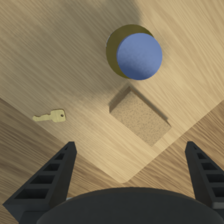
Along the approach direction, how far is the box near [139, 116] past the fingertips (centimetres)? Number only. 11.4
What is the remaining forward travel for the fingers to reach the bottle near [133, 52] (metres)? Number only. 0.037
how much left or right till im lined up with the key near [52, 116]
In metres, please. left: 0.111
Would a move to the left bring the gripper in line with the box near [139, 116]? No
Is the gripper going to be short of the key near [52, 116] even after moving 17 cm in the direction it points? No
